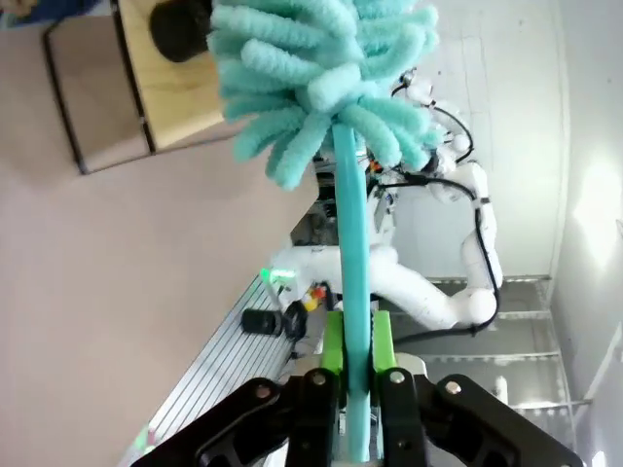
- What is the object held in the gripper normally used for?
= Dusting surfaces
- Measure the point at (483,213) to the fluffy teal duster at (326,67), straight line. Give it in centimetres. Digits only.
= 101.0
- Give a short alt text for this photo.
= Robot gripper holding a fluffy teal duster
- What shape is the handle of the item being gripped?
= Long, thin and straight
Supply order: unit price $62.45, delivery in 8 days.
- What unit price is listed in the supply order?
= $62.45
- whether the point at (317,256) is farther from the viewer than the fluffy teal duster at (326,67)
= Yes
